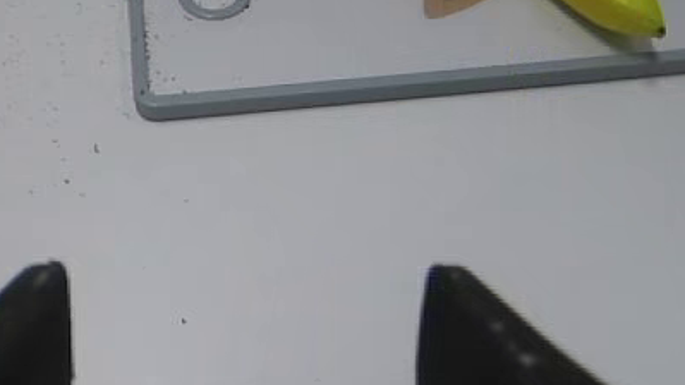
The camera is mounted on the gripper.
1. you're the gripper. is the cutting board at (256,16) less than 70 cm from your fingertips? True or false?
true
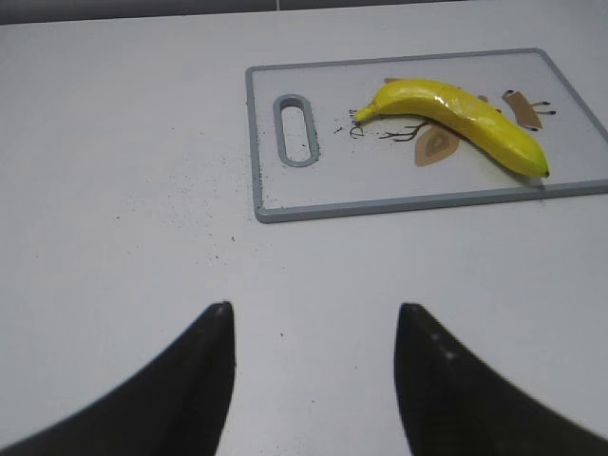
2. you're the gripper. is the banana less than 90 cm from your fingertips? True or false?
true
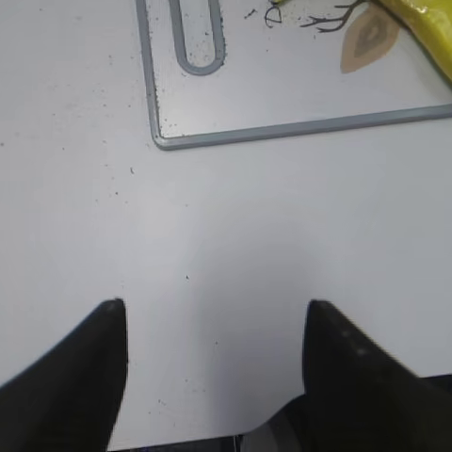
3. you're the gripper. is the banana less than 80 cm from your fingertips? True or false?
true
